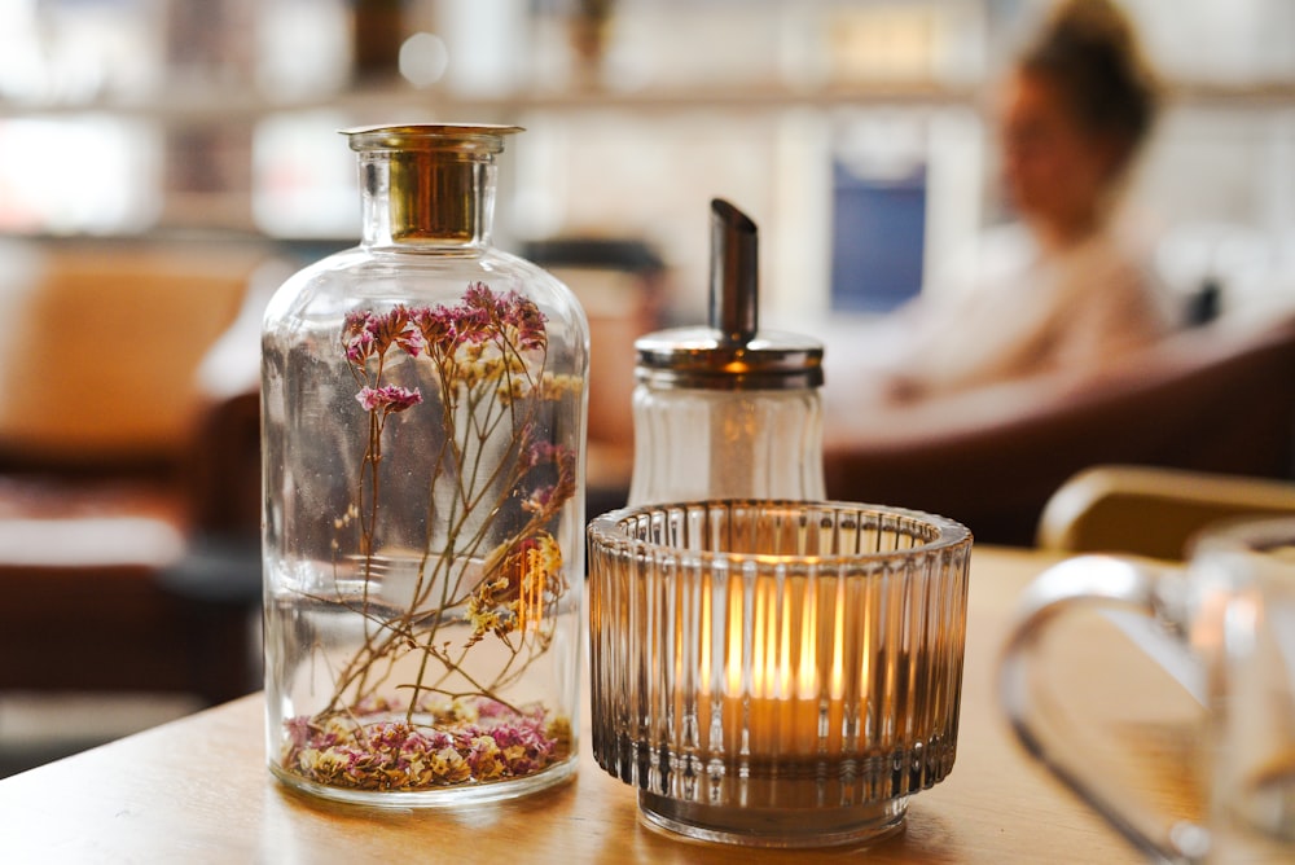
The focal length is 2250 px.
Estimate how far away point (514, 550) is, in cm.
57.6
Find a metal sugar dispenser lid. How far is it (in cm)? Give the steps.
Position in the image: (729, 328)
Endpoints: (727, 390), (736, 207)
Apparent size = sqrt((736 - 727)^2 + (390 - 207)^2) = 183 px
Physical size: about 5.2 cm
Distance from the camera = focal length * physical size / apparent size = 2250 * 5.2 / 183 = 63.9 cm
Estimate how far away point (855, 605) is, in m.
0.529
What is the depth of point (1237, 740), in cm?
45.0
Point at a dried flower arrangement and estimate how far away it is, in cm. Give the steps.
Position in the image: (456, 554)
Endpoints: (421, 787), (479, 282)
Apparent size = sqrt((479 - 421)^2 + (787 - 282)^2) = 508 px
Physical size: about 13.0 cm
Distance from the camera = focal length * physical size / apparent size = 2250 * 13.0 / 508 = 57.6 cm
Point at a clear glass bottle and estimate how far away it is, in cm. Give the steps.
Position in the image: (422, 494)
Endpoints: (422, 804), (427, 126)
Apparent size = sqrt((427 - 422)^2 + (804 - 126)^2) = 678 px
Physical size: about 17.3 cm
Distance from the camera = focal length * physical size / apparent size = 2250 * 17.3 / 678 = 57.4 cm
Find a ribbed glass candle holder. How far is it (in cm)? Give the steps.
Position in the image: (776, 664)
Endpoints: (592, 662), (960, 667)
Apparent size = sqrt((960 - 592)^2 + (667 - 662)^2) = 368 px
Physical size: about 8.8 cm
Distance from the camera = focal length * physical size / apparent size = 2250 * 8.8 / 368 = 53.8 cm
